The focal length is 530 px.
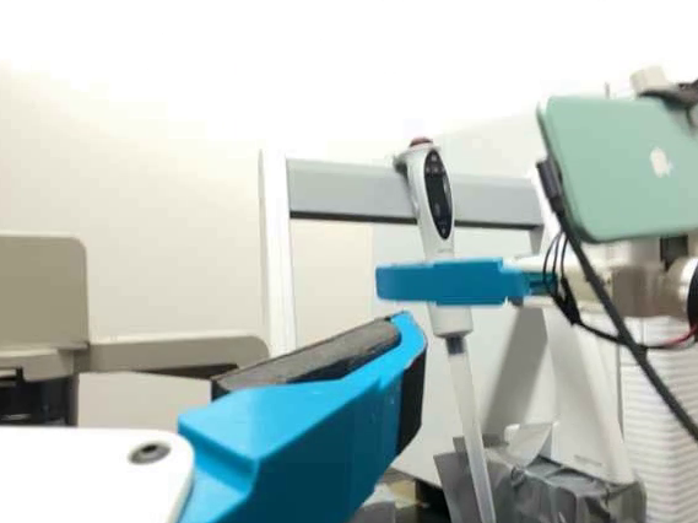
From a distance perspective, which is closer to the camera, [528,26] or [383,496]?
[383,496]

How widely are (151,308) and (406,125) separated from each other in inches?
28.21

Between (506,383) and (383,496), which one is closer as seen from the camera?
(383,496)

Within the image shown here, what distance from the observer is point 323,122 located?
123.1 centimetres

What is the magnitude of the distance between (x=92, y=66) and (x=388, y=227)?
0.744m

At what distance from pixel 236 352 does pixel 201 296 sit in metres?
0.768

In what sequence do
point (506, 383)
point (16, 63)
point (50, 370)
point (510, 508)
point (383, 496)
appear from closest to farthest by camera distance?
1. point (50, 370)
2. point (383, 496)
3. point (510, 508)
4. point (506, 383)
5. point (16, 63)

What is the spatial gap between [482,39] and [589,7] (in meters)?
0.279

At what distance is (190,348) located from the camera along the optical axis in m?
0.360

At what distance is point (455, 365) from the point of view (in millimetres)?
426

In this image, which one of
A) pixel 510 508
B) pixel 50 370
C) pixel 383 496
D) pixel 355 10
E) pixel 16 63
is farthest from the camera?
pixel 355 10

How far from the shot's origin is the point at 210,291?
1.113 metres

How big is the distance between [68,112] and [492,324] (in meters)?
0.916

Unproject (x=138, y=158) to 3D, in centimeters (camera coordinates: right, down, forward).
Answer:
(-42.7, -20.8, 108.7)

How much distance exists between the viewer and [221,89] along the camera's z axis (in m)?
1.160

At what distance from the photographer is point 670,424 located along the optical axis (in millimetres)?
468

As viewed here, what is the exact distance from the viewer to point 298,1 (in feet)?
4.099

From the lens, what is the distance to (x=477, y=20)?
1236 mm

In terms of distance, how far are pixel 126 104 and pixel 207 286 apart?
0.403 m

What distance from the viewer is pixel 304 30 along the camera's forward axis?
1244 millimetres

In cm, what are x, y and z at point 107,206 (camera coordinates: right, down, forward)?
(-47.7, -10.8, 106.0)

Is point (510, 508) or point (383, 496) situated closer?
point (383, 496)

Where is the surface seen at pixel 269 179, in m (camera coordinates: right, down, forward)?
(-0.065, -0.067, 0.436)
